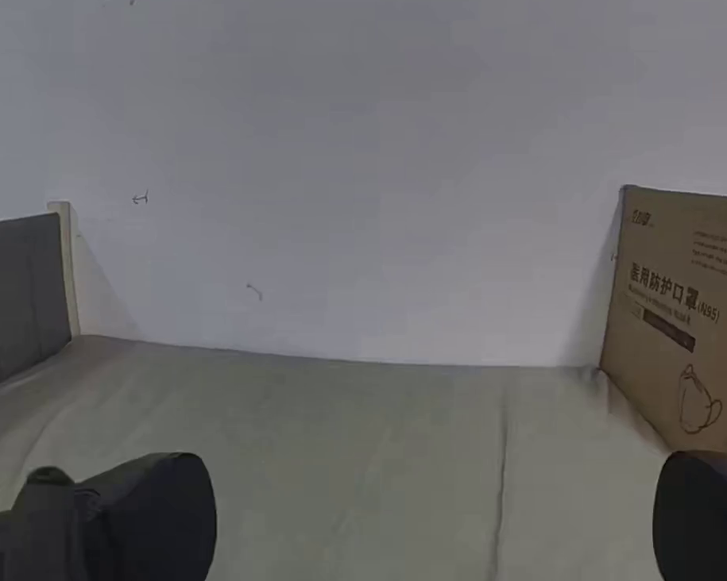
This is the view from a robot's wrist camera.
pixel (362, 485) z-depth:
67.0 centimeters
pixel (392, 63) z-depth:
97.3 centimeters
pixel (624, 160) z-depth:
96.9 centimeters
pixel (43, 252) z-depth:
103.5 centimeters
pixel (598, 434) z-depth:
77.9 centimeters
